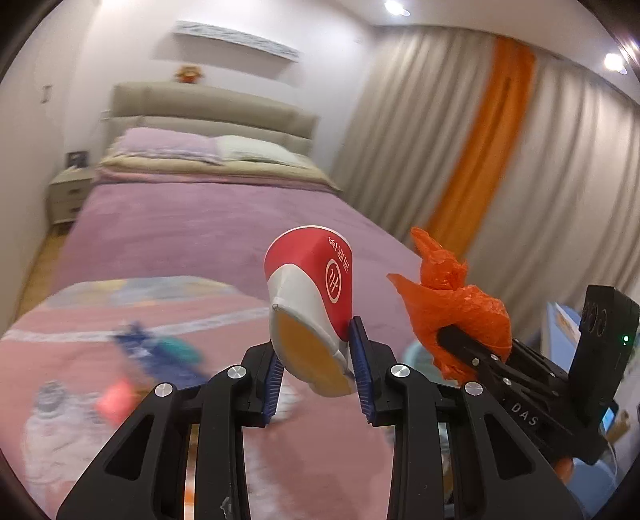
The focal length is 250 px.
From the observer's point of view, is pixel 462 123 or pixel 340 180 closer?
pixel 462 123

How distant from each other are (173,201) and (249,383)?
116.7 cm

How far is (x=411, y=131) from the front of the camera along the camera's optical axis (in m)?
1.79

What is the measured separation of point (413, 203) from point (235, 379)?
2.05m

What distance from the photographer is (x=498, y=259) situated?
138.7cm

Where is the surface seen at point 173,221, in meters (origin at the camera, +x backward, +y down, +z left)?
(-0.833, -0.170, 0.582)

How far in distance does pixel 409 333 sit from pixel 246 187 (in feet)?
4.05

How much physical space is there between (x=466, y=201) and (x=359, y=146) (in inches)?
49.65

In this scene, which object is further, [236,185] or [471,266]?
[471,266]

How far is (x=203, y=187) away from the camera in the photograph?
122.9 cm

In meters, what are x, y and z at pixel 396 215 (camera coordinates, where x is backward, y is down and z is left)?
(-2.041, -0.431, -0.653)

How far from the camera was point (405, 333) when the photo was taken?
743 mm

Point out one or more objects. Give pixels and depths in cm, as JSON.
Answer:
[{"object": "pink blanket", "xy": [304, 460], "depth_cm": 20.3}]

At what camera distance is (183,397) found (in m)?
0.07

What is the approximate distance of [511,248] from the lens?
130.0 cm

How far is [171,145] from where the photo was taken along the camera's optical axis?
3.750 ft

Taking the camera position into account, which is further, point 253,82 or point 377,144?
point 377,144

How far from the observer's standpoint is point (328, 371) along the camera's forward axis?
10.6cm
